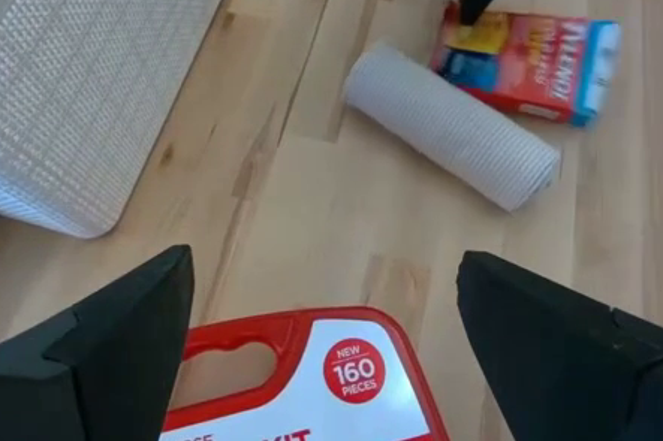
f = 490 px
(1) The small box located at column 532, row 63 — how long is it?
A) 13 cm
B) 9 cm
C) 5 cm
Solution: A
(2) What's the length of the vector from the red-and-white first-aid pouch located at column 344, row 395 to the small box located at column 532, row 63?
A) 18 cm
B) 49 cm
C) 11 cm
D) 30 cm
Solution: D
(3) Ranking the small box located at column 532, row 63 and the red-and-white first-aid pouch located at column 344, row 395 by distance from the camera, which comes out farther?
A) the red-and-white first-aid pouch
B) the small box
Solution: B
